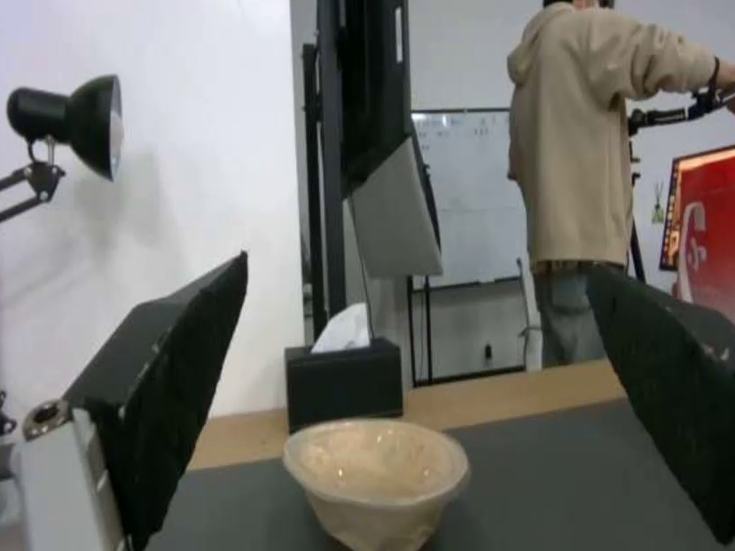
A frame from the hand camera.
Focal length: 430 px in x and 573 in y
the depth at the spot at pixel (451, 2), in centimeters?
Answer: 297.9
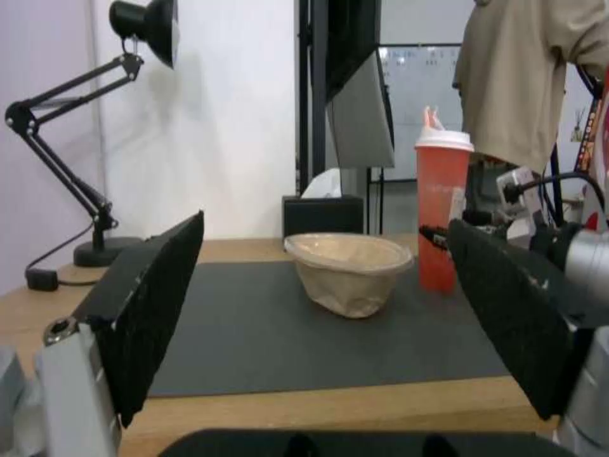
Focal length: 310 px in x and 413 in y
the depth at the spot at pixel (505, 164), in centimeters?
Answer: 126.5
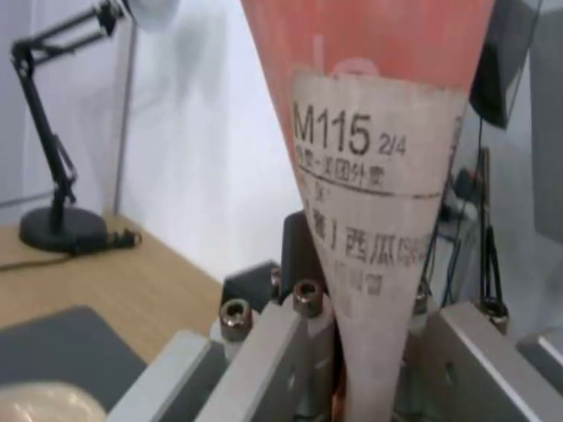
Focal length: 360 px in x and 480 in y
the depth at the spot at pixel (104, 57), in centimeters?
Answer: 87.4
